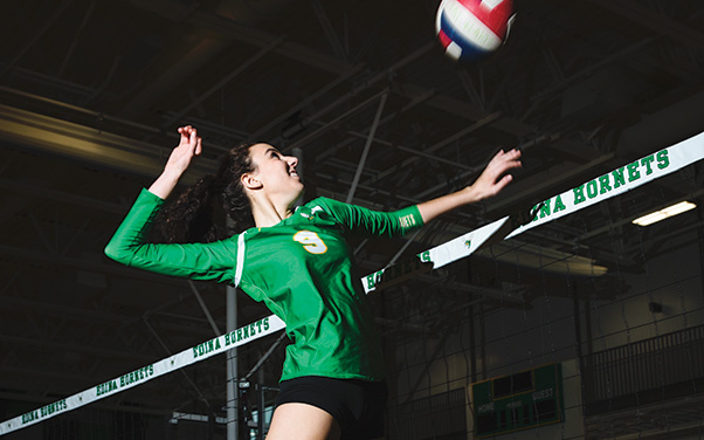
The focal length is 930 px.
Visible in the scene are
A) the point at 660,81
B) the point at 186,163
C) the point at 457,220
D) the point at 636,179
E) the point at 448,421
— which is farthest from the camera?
the point at 448,421

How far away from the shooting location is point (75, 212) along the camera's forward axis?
15640 mm

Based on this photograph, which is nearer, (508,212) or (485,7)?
(485,7)

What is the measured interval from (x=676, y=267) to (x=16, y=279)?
13.1 m

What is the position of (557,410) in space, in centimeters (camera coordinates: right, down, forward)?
(346, 320, 1565)

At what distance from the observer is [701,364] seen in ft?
53.3

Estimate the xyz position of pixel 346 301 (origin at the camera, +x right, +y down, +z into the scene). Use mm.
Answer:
(-17, 260, 2967)

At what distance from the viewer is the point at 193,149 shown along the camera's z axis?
10.8 ft

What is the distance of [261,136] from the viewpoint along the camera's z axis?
13.3 m

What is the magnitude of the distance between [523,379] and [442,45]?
12889mm

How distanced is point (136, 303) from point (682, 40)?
12467 mm

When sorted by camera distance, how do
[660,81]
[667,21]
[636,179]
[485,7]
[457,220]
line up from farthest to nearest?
[457,220]
[660,81]
[667,21]
[485,7]
[636,179]

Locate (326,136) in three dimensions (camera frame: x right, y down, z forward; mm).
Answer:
(-363, -1207, 13389)

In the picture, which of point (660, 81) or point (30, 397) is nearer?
point (660, 81)

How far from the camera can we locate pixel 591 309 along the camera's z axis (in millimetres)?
18401

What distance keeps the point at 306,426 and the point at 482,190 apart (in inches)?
47.0

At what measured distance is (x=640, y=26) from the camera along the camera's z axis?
36.1ft

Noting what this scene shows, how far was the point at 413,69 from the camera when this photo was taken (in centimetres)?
1289

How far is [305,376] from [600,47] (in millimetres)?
10282

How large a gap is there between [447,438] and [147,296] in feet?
22.8

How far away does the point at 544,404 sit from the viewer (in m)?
16.3

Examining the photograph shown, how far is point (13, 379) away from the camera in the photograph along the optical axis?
23.4m

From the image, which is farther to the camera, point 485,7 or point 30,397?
point 30,397
